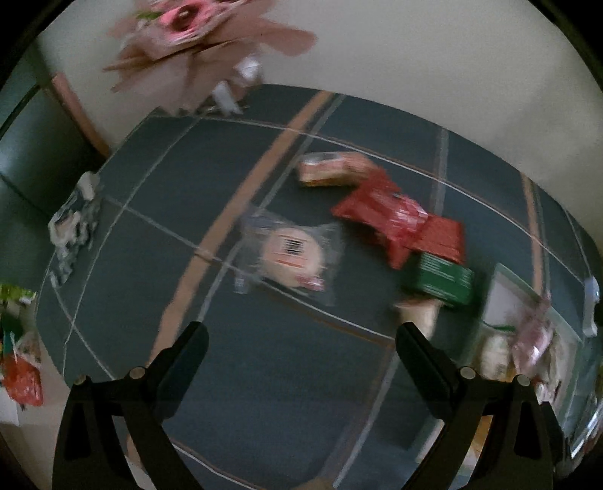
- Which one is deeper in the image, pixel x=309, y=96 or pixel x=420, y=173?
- Pixel x=309, y=96
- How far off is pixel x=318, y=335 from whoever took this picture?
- 20.9 cm
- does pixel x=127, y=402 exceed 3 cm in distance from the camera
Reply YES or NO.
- YES
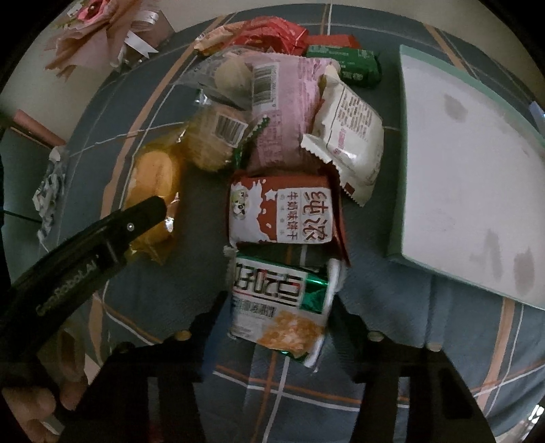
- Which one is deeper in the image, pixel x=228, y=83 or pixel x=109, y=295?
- Pixel x=109, y=295
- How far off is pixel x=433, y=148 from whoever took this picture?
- 12.9 cm
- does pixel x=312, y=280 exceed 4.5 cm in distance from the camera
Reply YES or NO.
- YES
